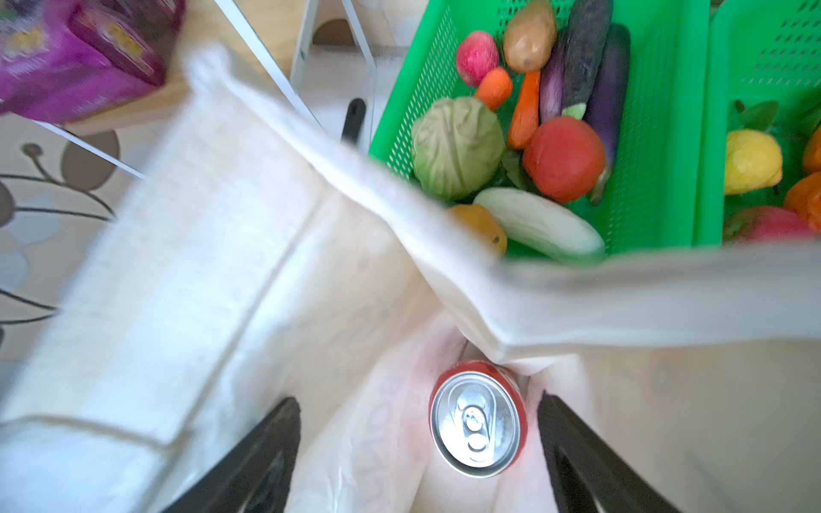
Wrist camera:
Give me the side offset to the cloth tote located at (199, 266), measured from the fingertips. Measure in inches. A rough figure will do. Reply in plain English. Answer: With respect to the gripper tips, the lateral displacement of the cloth tote located at (199, 266) is 2 in to the left.
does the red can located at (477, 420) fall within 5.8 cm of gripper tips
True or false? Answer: False
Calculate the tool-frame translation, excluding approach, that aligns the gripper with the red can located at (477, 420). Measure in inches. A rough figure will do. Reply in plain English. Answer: To center the red can located at (477, 420) on the tool axis, the gripper moves 1 in to the right and 3 in down.
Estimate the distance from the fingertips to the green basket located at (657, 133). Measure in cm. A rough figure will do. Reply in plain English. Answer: The gap from the gripper tips to the green basket located at (657, 133) is around 29 cm.
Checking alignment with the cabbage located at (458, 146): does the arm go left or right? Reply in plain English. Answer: The cabbage located at (458, 146) lies to the gripper's right.
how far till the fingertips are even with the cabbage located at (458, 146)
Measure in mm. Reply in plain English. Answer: The axial distance from the jaws to the cabbage located at (458, 146) is 216 mm.
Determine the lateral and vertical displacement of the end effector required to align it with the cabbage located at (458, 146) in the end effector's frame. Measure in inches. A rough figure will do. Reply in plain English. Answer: To line the gripper up with the cabbage located at (458, 146) in its own frame, it should move 1 in to the right and 2 in up.
